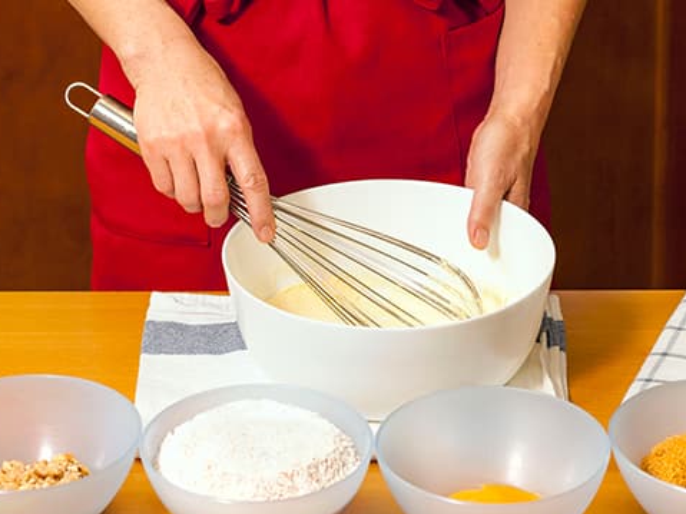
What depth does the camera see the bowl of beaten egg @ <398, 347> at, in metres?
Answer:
It's about 1.608 m away.
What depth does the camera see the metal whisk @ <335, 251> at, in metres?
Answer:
It's about 1.757 m away.
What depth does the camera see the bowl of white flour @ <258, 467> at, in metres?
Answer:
It's about 1.494 m away.
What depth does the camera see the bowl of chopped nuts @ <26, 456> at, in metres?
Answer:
It's about 1.598 m away.
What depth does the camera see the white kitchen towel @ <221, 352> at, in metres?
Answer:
It's about 1.776 m away.
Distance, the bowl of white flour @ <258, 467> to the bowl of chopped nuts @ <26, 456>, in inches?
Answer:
roughly 7.7 in
